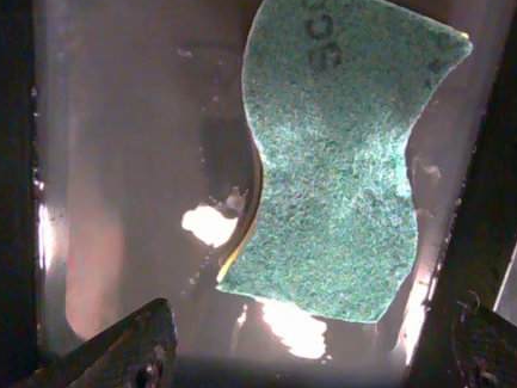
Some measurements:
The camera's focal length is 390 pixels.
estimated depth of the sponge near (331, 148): 139 mm
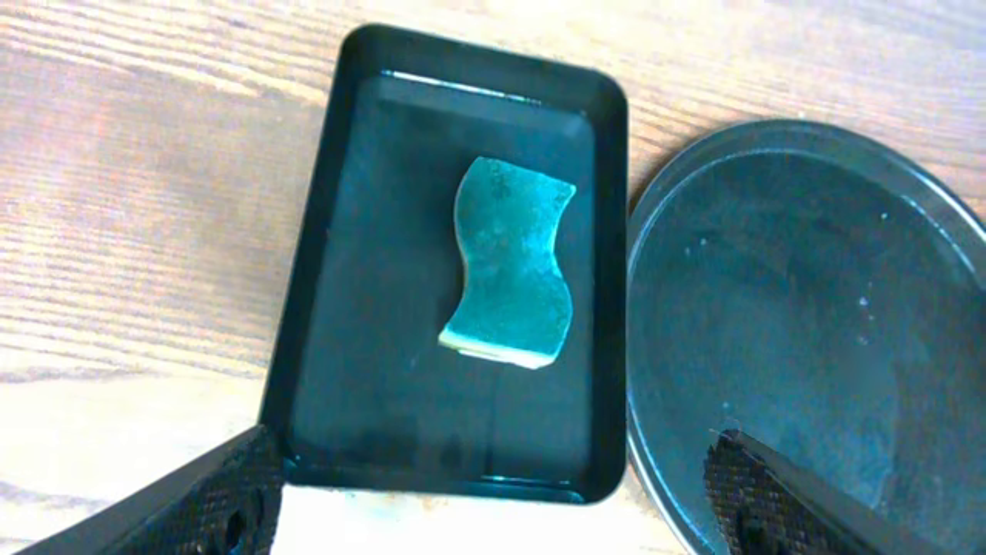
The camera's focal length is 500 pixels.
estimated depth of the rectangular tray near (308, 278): 282 mm
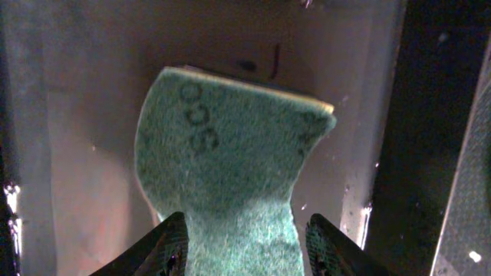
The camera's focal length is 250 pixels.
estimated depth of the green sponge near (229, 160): 100 mm
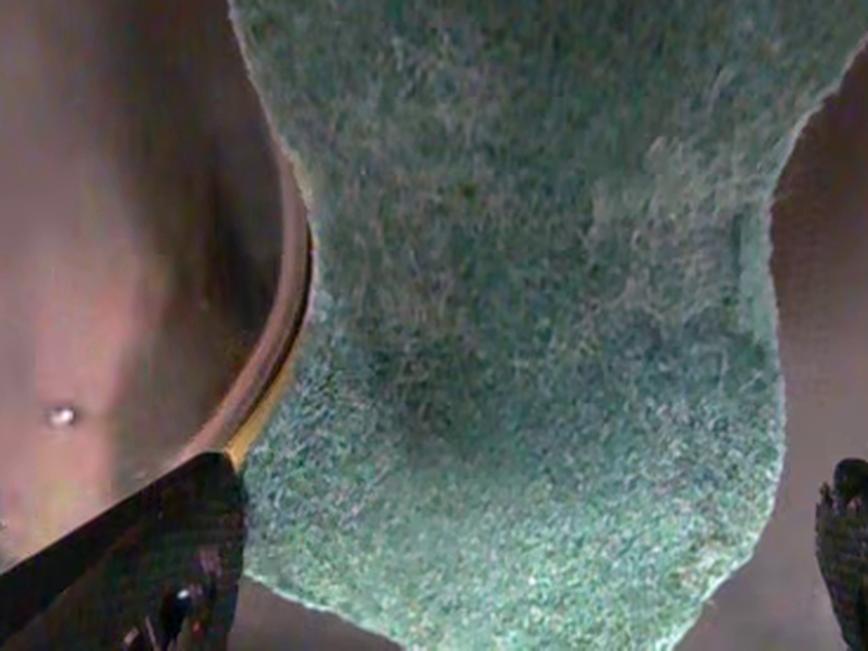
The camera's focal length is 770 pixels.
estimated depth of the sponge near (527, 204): 79 mm
